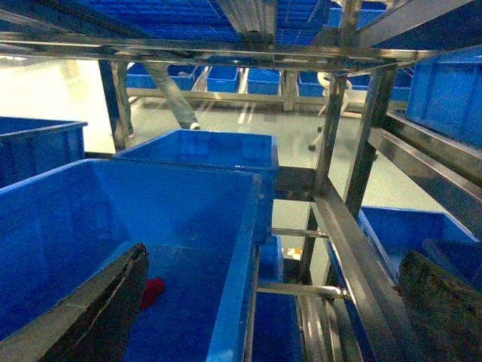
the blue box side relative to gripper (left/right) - Left
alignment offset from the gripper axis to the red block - 14.7 centimeters to the left, then 27.8 centimeters down
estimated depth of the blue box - 28.7 centimeters
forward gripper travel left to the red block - 22.0 centimeters
